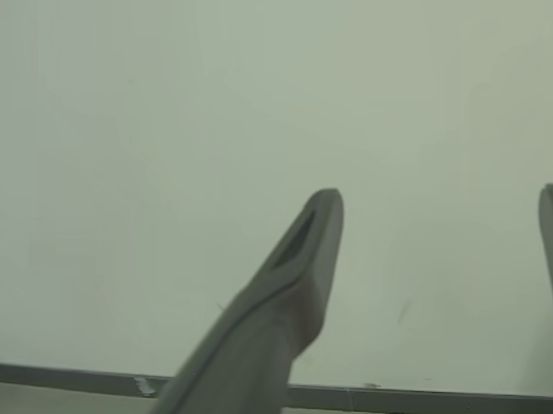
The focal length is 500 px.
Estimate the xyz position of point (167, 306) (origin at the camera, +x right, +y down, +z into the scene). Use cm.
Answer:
(-14.9, 14.2, 78.6)

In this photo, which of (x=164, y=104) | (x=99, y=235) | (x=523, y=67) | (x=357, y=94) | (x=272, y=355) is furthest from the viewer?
(x=99, y=235)

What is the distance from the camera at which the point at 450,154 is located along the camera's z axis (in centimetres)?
49.7

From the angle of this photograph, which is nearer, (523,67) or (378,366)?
(523,67)

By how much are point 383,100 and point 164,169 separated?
0.296 metres

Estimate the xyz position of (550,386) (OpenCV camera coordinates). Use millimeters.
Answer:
(348, 237, 588)

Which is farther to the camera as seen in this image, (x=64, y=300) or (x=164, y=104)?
(x=64, y=300)

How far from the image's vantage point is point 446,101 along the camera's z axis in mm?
473

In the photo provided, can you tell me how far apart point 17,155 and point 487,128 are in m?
0.607

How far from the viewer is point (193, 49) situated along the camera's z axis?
1.861ft

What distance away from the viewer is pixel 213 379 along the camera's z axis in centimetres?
7.2

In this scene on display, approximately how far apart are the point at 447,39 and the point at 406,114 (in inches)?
3.44

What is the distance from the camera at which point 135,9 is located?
57.3 cm

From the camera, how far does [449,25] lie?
1.439ft

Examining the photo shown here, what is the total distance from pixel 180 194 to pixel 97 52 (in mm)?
186

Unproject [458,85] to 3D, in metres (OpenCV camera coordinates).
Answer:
(0.175, -0.120, 0.461)

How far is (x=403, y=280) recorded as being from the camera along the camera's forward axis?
0.600 metres

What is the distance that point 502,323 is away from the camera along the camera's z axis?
0.571 m

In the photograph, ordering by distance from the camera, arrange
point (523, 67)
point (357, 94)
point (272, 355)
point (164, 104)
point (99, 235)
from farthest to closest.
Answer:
1. point (99, 235)
2. point (164, 104)
3. point (357, 94)
4. point (523, 67)
5. point (272, 355)

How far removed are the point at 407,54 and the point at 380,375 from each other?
449 millimetres

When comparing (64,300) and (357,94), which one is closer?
(357,94)

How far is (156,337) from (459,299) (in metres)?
0.473

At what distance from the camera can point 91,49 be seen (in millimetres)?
621
